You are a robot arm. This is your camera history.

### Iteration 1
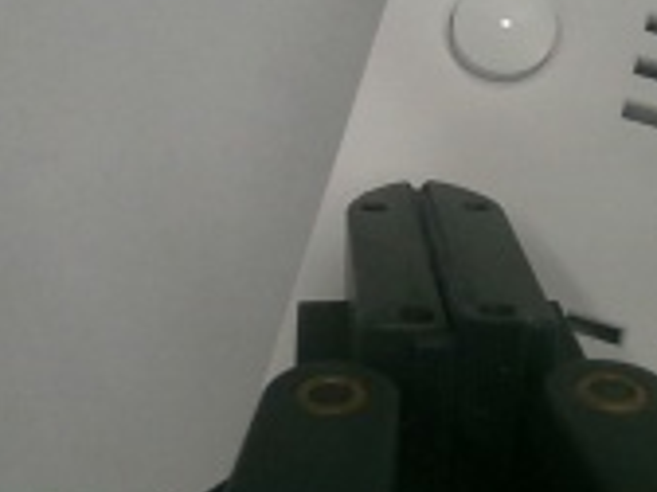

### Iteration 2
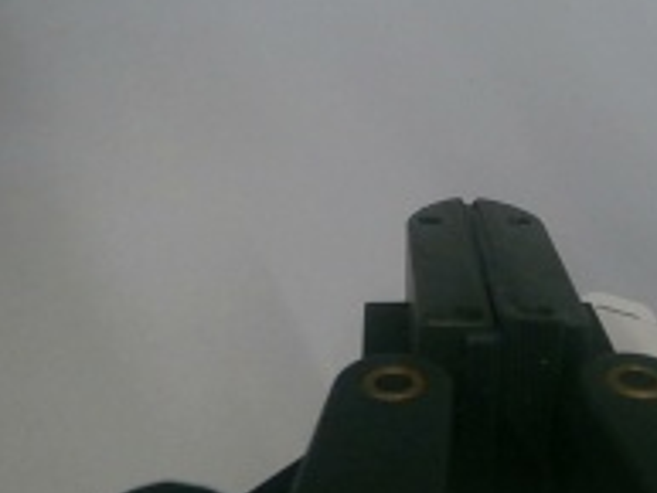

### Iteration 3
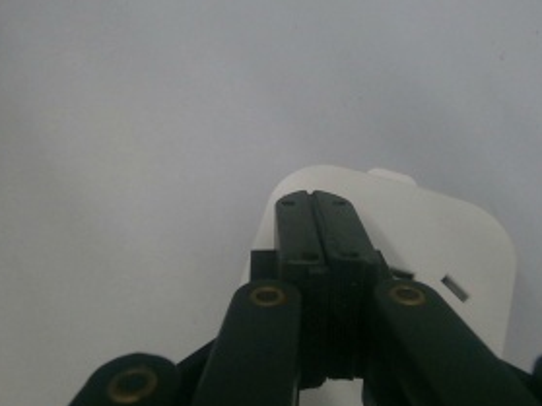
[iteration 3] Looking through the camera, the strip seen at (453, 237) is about 11.2 centimetres away.
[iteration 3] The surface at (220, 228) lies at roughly 14.9 centimetres from the camera.
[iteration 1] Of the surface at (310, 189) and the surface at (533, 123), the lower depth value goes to the surface at (533, 123).
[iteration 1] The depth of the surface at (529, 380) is 7.3 centimetres.
